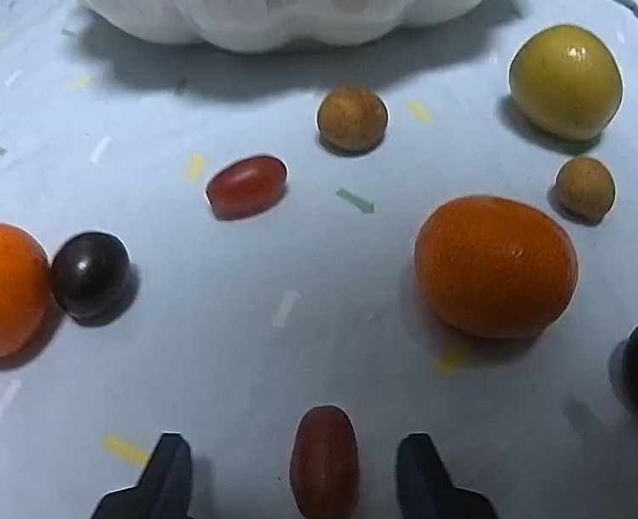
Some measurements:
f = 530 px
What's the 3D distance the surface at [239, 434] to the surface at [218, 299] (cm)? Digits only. 4.6
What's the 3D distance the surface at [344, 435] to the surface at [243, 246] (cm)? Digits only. 7.8
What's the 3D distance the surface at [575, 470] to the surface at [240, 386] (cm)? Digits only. 9.8
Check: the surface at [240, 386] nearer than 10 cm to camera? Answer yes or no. No.
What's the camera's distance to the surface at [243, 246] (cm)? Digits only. 17.8
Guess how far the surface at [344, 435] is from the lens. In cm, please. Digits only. 12.5
